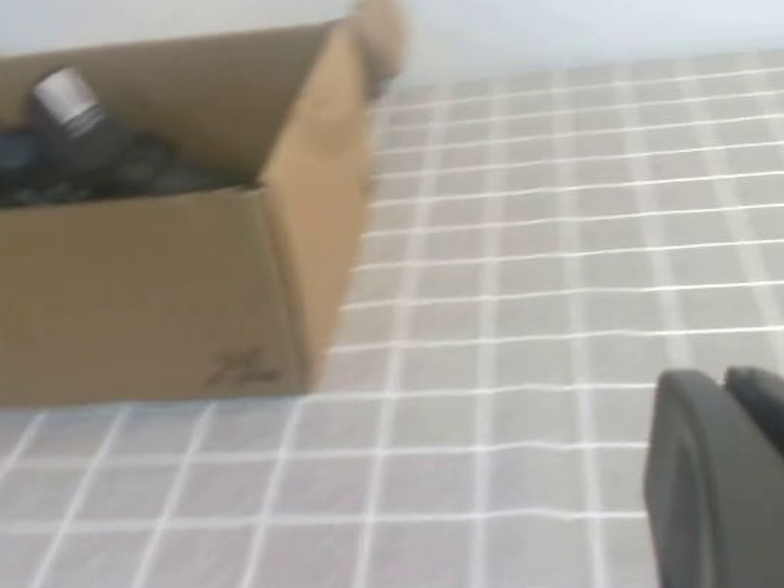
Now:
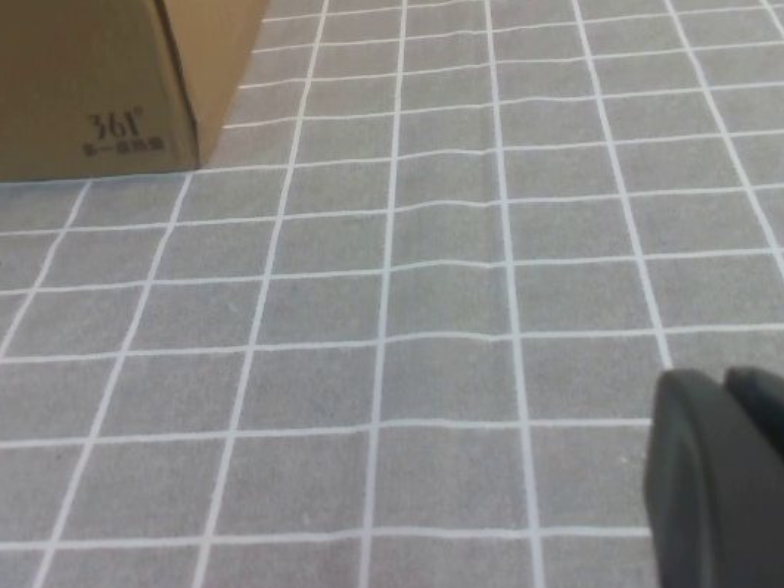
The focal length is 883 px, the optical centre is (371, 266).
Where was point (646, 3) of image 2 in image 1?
[718, 229]
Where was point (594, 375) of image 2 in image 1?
out of view
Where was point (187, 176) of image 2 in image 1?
[298, 402]
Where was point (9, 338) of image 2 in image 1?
[142, 572]
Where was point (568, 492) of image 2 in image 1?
out of view
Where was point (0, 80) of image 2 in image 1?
[140, 325]
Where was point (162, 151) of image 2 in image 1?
[276, 381]
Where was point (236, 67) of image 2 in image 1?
[340, 290]
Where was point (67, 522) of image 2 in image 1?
out of view
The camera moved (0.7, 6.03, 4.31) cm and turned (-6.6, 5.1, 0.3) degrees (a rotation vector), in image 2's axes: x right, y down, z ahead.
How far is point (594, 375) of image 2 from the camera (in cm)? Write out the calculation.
Same point in image 1: out of view, so can't triangulate
Depth ≈ 29.6 cm
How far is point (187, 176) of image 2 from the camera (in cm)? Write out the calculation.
Same point in image 1: (298, 402)
Lens distortion: small
With the camera's turn undone = (298, 402) rotated by (6.6, -5.1, -0.3) degrees = (220, 301)
Disparity in y = 301 - 176 = 125 px
Pixels from centre = 301 - 266 = 35 px
Depth = (focal length · move down - pixels from centre · move ahead) / disparity = (883 · 6.03 - 35 · 4.31) / 125 = (5324.49 - 150.85) / 125 = 5173.64 / 125 = 41.4 cm
